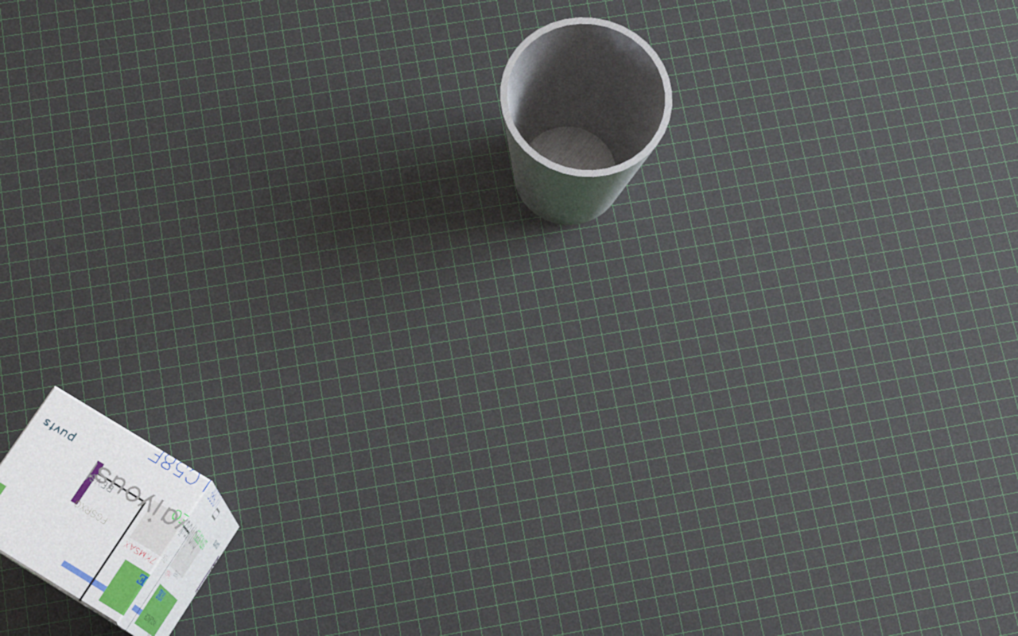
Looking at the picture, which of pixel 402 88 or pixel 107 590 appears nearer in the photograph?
pixel 107 590

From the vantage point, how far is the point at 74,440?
69.4 cm

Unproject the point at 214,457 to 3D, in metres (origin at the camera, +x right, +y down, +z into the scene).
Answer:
(-0.139, 0.066, 0.811)

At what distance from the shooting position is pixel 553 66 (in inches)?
31.74

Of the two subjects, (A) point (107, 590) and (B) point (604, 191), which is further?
(B) point (604, 191)

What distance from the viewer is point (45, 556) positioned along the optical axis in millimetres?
681

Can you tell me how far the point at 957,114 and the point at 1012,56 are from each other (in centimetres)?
4.6

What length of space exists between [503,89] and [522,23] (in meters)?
0.13

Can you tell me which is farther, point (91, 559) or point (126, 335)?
point (126, 335)

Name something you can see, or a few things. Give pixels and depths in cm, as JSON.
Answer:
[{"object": "cup", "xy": [581, 115], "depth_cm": 85.2}]

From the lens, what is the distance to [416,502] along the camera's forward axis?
810 millimetres

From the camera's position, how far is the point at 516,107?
0.81 metres

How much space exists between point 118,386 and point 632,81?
28.4 cm

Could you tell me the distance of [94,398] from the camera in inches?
32.10

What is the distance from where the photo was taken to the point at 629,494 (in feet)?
2.68

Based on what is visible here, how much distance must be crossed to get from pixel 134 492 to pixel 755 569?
297 mm

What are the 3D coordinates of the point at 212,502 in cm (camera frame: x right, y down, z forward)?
(-12.4, 7.7, 71.6)

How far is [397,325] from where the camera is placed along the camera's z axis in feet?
2.73
